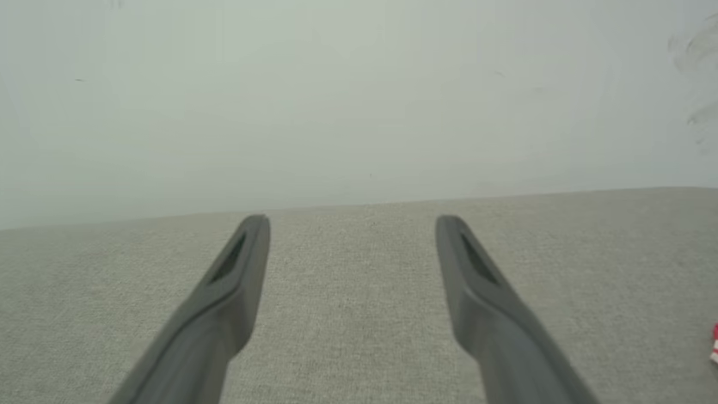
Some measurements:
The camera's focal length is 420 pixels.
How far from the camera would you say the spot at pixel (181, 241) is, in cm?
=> ~43.9 cm.
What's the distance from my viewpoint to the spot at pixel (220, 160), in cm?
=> ~63.9 cm.
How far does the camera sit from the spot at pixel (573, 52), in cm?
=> ~52.0 cm.
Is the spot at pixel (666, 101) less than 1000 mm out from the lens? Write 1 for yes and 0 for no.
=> 1
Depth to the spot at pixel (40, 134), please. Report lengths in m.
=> ~0.657 m.
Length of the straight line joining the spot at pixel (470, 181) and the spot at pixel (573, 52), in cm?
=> ~20.9 cm.
